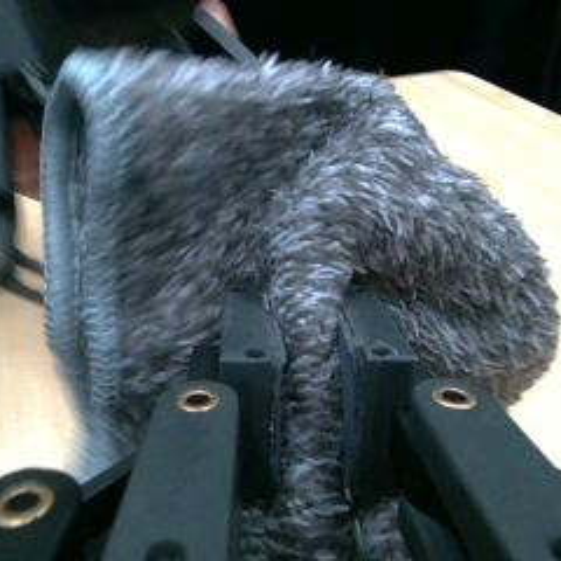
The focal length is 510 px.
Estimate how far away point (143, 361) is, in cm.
9.3
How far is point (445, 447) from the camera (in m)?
0.060
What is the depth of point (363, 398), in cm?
7.5
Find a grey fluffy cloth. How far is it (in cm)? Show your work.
Location: (258, 174)
Endpoints: (47, 303), (555, 303)
Apparent size = 555 - 47 = 508 px
Actual size ~ 9.9 cm
Distance from the camera = focal length * actual size / apparent size = 510 * 9.9 / 508 = 9.9 cm
